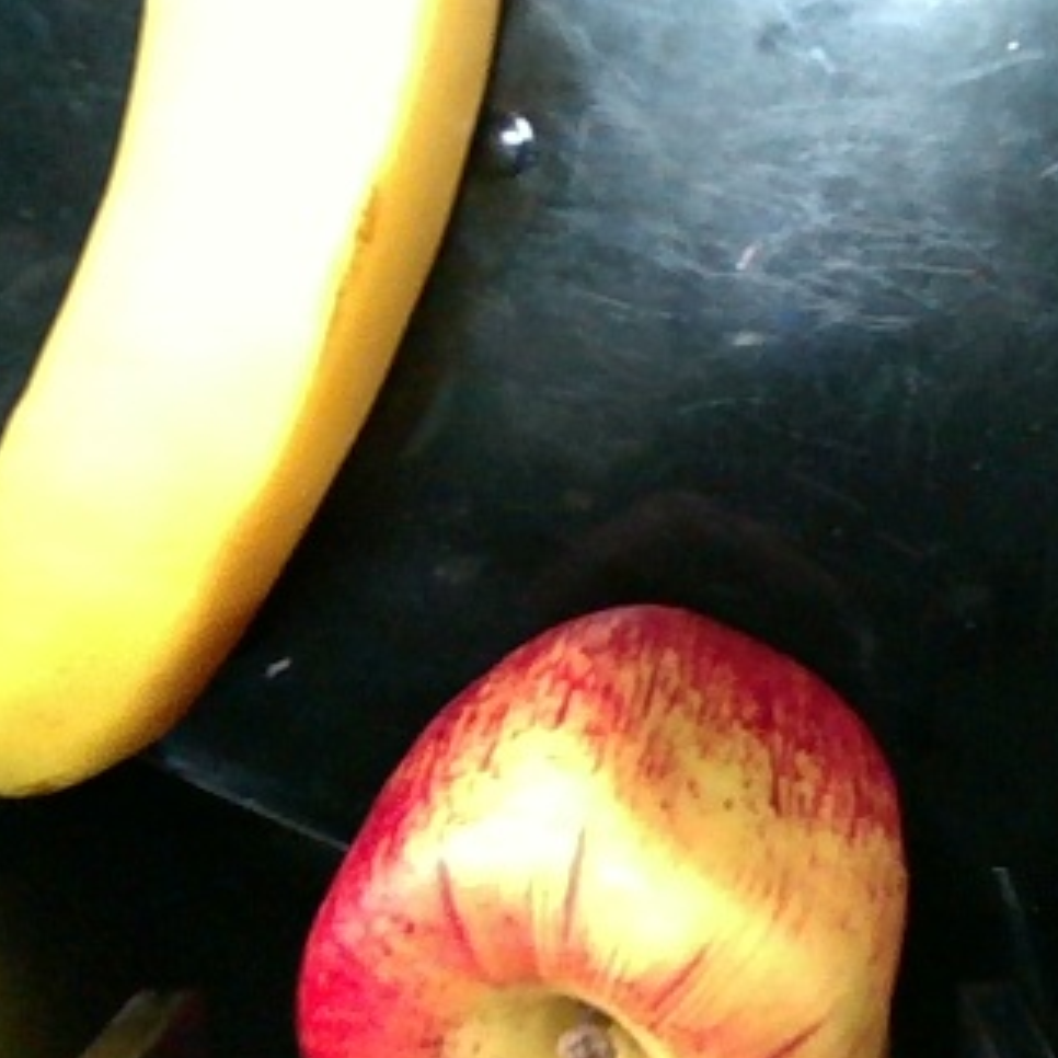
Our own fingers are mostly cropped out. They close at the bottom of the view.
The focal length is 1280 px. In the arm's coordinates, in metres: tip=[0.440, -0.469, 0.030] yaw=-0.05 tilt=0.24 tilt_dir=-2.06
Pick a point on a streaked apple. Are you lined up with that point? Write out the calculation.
Streaked apple: at (596, 1000)
Spot straight below the gripper: (590, 1018)
Error right in the image: about 0.006 m
Error up in the image: about 0.023 m
Image right, in the arm's axes = (cos(yaw), sin(yaw)) = (cos(-0.05), sin(-0.05)) = (0.999, -0.050)
Image up, in the arm's axes = (-sin(yaw), cos(yaw)) = (0.050, 0.999)
Move = error right * image right + error up * image up = 0.006 * (0.999, -0.050) + 0.023 * (0.050, 0.999) = (0.007, 0.023) m
New position = tip + move = (0.440, -0.469) + (0.007, 0.023) = (0.447, -0.446) m
Length of the move = sqrt(0.007^2 + 0.023^2) = 0.024 m
Lined up (within 0.02 m)? 0.024 >= 0.02, so no
